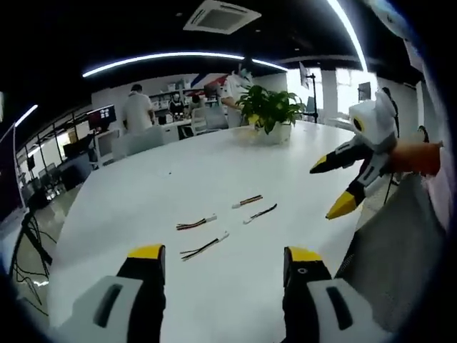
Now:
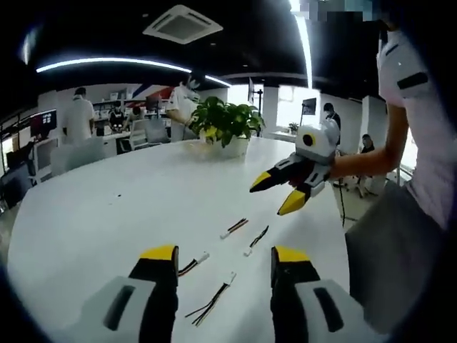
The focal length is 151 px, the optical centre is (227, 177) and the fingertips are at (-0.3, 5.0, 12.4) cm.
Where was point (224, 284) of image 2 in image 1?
[216, 239]
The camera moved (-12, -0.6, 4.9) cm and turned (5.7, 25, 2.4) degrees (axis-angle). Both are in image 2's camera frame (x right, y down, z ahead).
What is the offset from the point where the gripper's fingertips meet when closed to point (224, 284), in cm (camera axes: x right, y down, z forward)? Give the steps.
Match in image 1: (216, 239)
Lens distortion: large, but it has little effect on this depth
Corrected for the turn = (216, 239) rotated by (-5.7, -25, -2.4) degrees = (144, 270)
Shift in x = 144 - 224 = -80 px
Pixels from centre = 144 - 227 = -83 px
Depth = (focal length * move right - pixels from centre * move ahead) / shift = (151 * (-12) - (-83) * 4.9) / (-80) = (-1812 - (-406.7)) / (-80) = -1405.3 / (-80) = 17.6 cm
Right of the camera: about -0.5 cm
Down from the camera: about 15.3 cm
Offset = (right, down, depth) - fingertips = (-0.5, 15.3, 17.6) - (-0.3, 5.0, 12.4) = (-0.2, 10.3, 5.2) cm
Between the fingers? no
